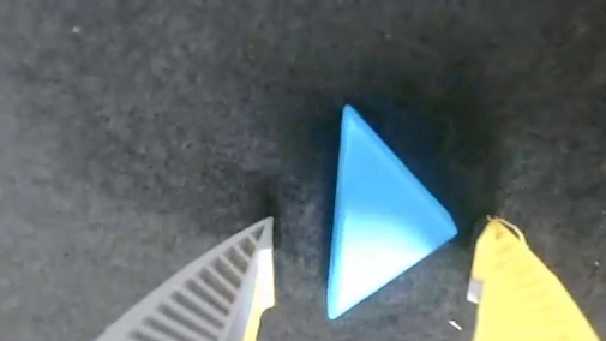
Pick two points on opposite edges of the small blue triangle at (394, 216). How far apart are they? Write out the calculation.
Physical span ≈ 2.4 cm
Edge pixels: (334, 211), (453, 221)
Apparent span = √((453 − 334)² + (221 − 211)²) = 119 px
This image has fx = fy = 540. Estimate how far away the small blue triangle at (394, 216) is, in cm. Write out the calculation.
Depth = focal length × physical span ÷ apparent span = 540 × 2.4 ÷ 119 = 10.9 cm
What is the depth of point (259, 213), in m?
0.110
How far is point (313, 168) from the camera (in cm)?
10.6
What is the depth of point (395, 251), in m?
0.110
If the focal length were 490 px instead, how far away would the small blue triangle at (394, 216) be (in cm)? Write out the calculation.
Depth = focal length × physical span ÷ apparent span = 490 × 2.4 ÷ 119 = 9.9 cm
